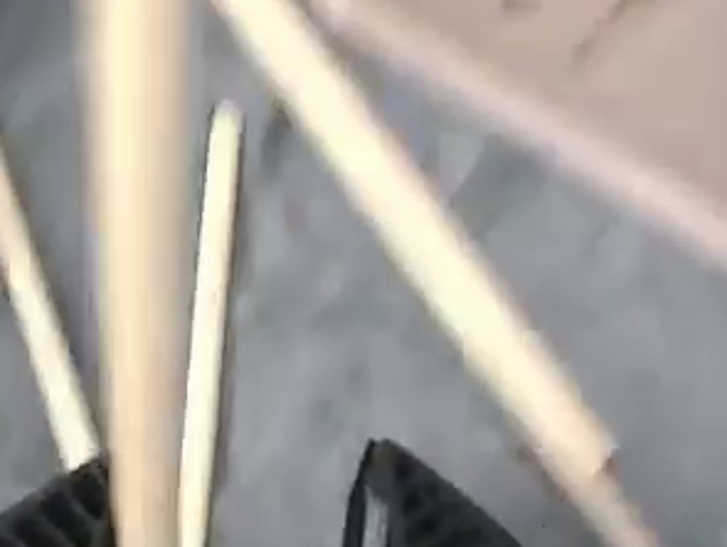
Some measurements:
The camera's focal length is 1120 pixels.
What's the z-distance of point (195, 521) from the camera? Measure in centimeters. Format: JSON
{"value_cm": 19.0}

please estimate depth for point (691, 412)
Measure in centimeters. Format: JSON
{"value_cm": 21.1}

Please tell me the depth of point (220, 213) as seen from the camera. Measure in centimeters. Format: JSON
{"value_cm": 20.3}

distance from camera to point (97, 287)? Measure in centimeters. Format: JSON
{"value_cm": 19.7}

